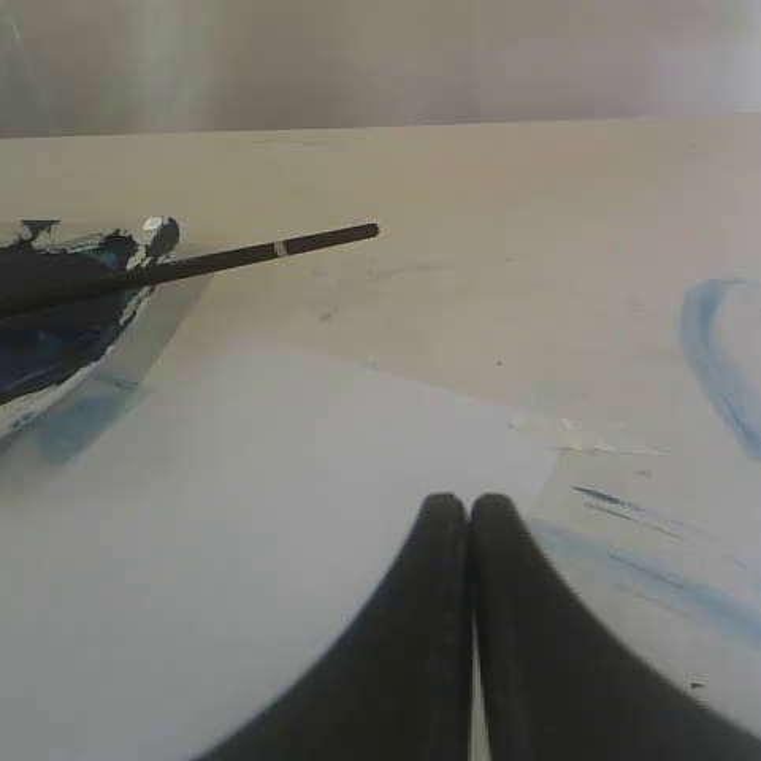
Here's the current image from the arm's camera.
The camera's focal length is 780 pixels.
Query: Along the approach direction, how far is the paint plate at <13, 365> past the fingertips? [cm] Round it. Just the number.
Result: 30
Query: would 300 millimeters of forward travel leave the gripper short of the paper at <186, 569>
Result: no
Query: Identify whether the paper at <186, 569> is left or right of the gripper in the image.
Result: left
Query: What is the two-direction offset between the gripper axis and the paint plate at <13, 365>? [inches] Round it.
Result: left 9 and down 3
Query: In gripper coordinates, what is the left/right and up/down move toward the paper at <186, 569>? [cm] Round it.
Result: left 11 and down 12
